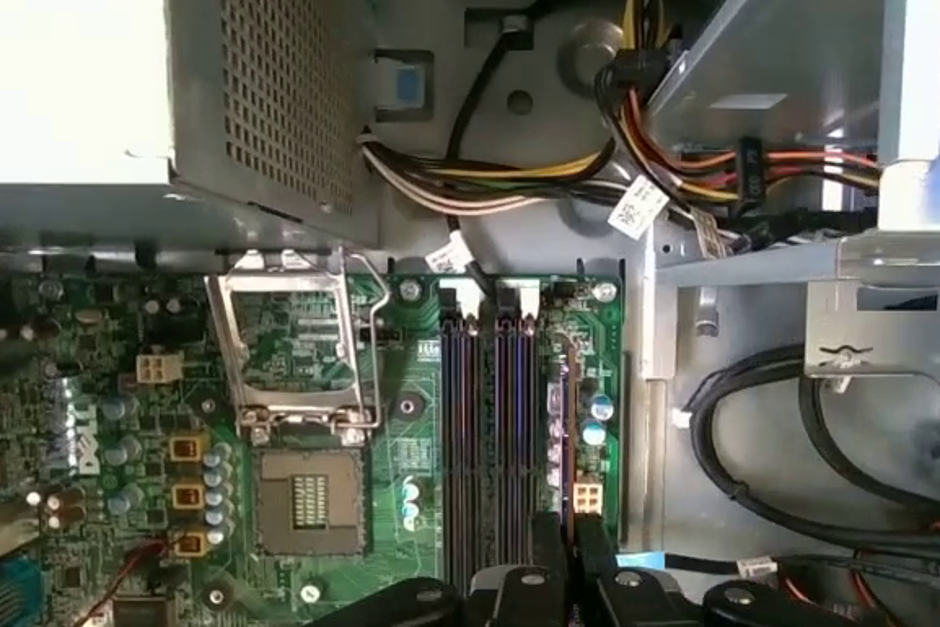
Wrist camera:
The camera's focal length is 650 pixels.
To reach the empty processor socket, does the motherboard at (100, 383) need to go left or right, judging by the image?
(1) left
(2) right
(2)
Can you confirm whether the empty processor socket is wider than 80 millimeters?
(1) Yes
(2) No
(2)
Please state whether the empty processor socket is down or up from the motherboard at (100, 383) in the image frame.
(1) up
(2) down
(2)
